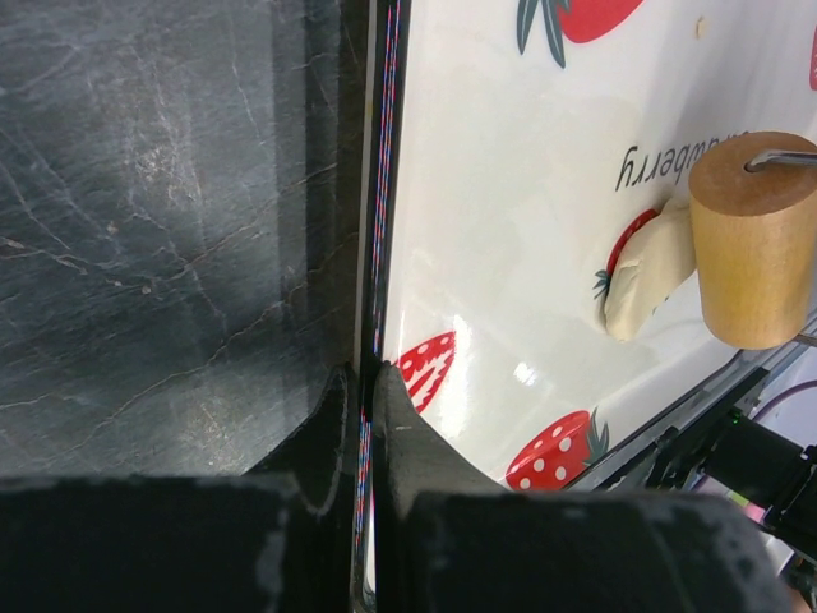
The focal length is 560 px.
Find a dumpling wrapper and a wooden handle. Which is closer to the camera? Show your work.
Dumpling wrapper: pixel (656, 262), depth ≈ 23.0 cm
Wooden handle: pixel (757, 210), depth ≈ 18.9 cm
Comparison: 18.9 < 23.0
Closer to the camera: wooden handle
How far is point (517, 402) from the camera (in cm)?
23.3
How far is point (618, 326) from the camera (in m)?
0.24
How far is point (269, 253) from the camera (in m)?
0.12
